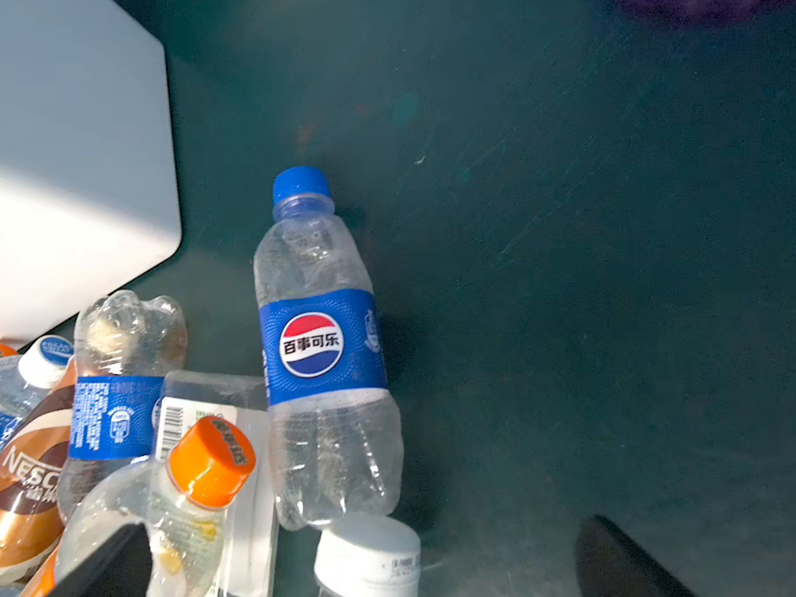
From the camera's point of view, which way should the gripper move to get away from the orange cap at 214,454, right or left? right
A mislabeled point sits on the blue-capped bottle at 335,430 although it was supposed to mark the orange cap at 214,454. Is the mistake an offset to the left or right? right
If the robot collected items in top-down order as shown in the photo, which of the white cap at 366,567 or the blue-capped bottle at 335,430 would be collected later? the white cap
